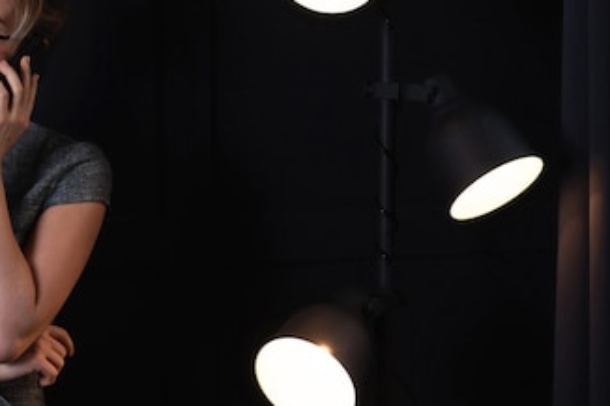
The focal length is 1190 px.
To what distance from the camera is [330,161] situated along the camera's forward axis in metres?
2.44

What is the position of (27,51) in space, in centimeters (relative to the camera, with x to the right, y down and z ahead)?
(-44, -24, 187)

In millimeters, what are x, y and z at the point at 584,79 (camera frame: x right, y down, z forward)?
(468, -206, 1998)

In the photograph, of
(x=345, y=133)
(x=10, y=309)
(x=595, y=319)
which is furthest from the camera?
(x=345, y=133)

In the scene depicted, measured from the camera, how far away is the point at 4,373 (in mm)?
1683

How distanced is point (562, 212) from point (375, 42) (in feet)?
2.05

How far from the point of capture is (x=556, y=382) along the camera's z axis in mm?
2003

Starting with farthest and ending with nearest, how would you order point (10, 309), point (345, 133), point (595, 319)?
1. point (345, 133)
2. point (595, 319)
3. point (10, 309)

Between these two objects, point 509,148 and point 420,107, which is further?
point 420,107

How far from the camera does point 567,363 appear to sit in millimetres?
1985

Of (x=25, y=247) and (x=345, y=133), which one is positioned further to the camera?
(x=345, y=133)

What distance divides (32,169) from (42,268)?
0.58ft

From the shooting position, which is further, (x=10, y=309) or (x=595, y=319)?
(x=595, y=319)

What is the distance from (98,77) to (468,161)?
84 centimetres

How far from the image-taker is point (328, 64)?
2.44 meters

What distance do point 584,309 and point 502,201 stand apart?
0.27 metres

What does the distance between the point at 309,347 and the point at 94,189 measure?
40cm

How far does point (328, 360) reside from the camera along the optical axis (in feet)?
6.03

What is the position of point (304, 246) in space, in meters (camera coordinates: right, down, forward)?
(0.00, 0.09, 2.42)

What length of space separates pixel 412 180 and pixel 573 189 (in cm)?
54

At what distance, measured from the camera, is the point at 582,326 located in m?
1.99

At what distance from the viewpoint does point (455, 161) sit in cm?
176

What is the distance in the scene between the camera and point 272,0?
239 centimetres
